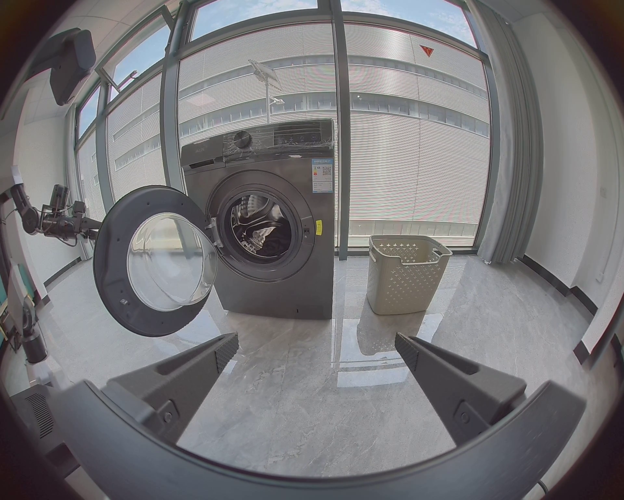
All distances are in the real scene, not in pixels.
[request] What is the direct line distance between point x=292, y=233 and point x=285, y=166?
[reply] 23.3 cm
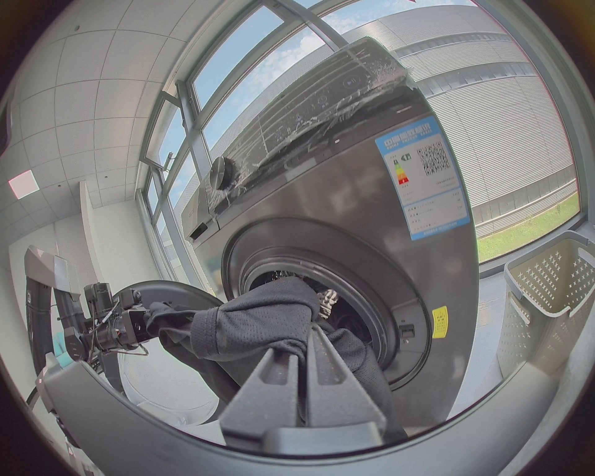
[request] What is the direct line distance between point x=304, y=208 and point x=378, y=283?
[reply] 13.4 cm
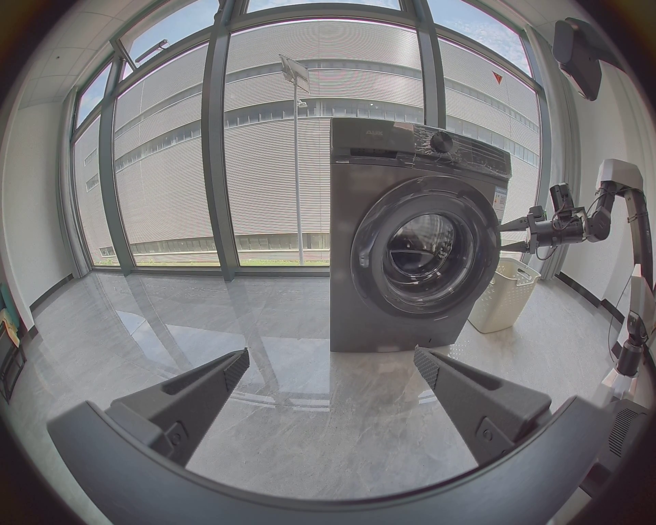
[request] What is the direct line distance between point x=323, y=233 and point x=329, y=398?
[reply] 101.8 cm
